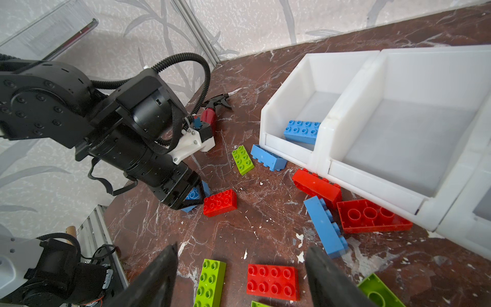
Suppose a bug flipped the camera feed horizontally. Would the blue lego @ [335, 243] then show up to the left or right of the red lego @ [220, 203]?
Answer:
left
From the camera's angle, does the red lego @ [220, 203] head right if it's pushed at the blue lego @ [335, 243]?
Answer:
yes
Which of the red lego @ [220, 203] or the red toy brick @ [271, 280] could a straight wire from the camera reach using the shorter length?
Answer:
the red toy brick
